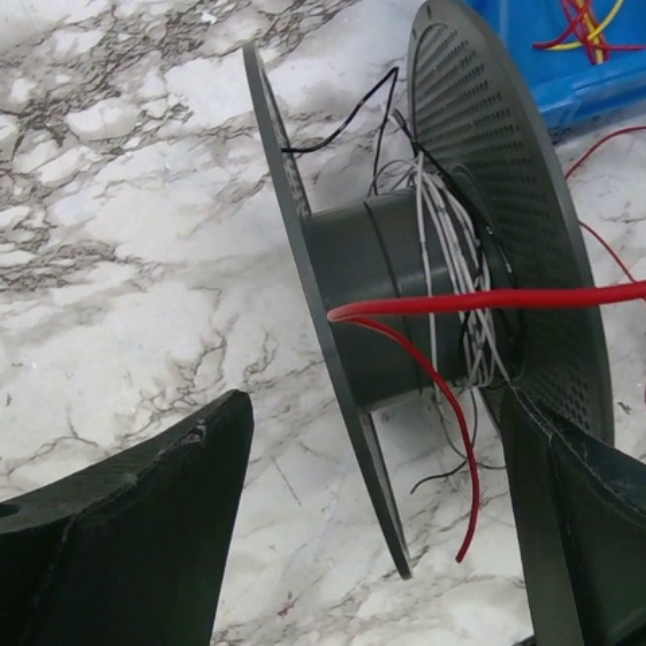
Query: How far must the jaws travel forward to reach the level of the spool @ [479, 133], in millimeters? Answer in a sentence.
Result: The spool @ [479, 133] lies ahead of the gripper tips, along the gripper axis, by 78 mm.
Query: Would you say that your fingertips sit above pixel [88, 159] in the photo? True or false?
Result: False.
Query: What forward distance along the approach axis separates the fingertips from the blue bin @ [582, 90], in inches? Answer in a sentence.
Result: Along where the gripper points, the separation between its tips and the blue bin @ [582, 90] is 7.6 in.
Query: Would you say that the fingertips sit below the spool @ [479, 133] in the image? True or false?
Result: True.
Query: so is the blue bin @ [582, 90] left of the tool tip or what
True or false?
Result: False
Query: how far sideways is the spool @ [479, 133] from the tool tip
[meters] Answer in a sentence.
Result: The arm's lateral step to align the jaws with the spool @ [479, 133] is 0.030 m right.
